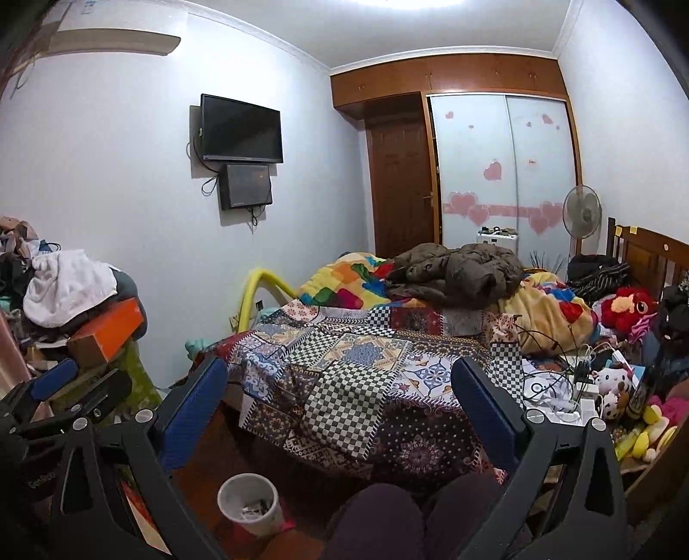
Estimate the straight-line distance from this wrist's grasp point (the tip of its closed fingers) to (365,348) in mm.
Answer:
716

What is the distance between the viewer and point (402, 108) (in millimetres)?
2546

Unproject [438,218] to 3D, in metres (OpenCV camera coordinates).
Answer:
(0.994, -0.647, 2.409)

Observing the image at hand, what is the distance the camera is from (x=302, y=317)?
3.950ft

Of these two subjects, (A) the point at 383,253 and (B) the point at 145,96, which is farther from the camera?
(A) the point at 383,253

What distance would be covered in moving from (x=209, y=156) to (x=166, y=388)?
1.30 metres

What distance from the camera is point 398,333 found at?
2.918 ft

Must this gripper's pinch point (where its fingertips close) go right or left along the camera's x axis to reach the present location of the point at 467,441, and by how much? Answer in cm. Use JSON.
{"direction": "right", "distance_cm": 28.9}

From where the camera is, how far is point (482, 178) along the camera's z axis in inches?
81.68

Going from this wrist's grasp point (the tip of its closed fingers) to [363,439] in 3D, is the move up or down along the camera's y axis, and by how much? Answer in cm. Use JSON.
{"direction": "down", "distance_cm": 33.7}

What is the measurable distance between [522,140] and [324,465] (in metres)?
2.80

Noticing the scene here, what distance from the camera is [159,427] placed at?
0.247ft

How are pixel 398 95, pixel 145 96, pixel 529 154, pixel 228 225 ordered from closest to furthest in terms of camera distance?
1. pixel 145 96
2. pixel 228 225
3. pixel 529 154
4. pixel 398 95

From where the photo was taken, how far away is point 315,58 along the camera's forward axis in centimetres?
204.6

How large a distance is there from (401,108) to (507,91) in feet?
4.21

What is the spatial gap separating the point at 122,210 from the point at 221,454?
1.21 metres

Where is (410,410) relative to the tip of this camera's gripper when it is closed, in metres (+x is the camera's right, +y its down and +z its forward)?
(0.173, 0.259, 0.428)

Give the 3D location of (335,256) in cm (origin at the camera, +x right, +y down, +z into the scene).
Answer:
(-0.8, -29.2, 278.0)

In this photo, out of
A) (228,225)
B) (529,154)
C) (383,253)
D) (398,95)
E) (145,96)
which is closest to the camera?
(145,96)

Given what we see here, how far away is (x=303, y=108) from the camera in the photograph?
206.4 cm

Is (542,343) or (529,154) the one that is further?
(529,154)

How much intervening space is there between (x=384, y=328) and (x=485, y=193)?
1977 millimetres

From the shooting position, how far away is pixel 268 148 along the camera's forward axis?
1.66 m

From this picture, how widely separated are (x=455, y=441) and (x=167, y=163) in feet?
5.50

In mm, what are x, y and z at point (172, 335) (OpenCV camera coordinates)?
(-909, 281, 1259)

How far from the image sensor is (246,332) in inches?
34.83

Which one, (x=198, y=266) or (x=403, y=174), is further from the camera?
(x=403, y=174)
